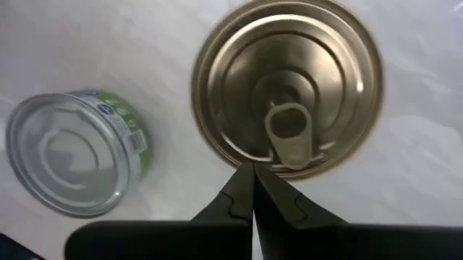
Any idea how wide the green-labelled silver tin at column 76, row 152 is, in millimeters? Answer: Approximately 89 millimeters.
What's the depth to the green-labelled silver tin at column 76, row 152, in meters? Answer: Approximately 0.148 meters.
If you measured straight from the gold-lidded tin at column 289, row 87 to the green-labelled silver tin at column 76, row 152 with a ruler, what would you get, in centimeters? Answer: Approximately 13.7 centimeters.
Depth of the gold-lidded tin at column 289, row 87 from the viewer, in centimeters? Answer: Approximately 10.8 centimeters.
